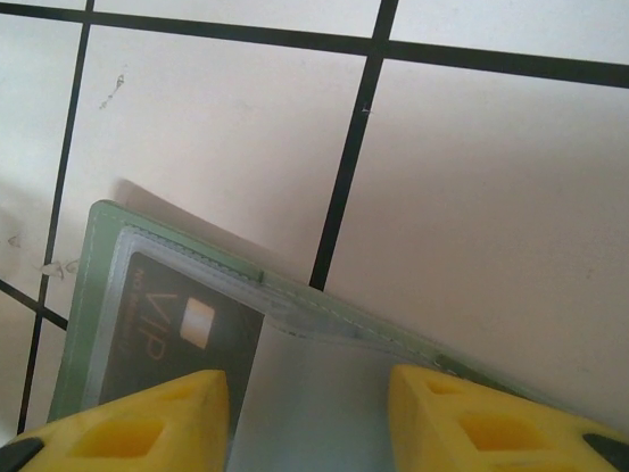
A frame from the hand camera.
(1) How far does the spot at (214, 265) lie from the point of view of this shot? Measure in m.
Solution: 0.111 meters
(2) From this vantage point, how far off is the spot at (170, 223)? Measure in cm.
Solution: 12.6 centimeters
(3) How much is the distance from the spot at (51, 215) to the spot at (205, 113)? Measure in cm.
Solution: 7.3 centimeters
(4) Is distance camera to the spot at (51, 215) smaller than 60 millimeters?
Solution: no
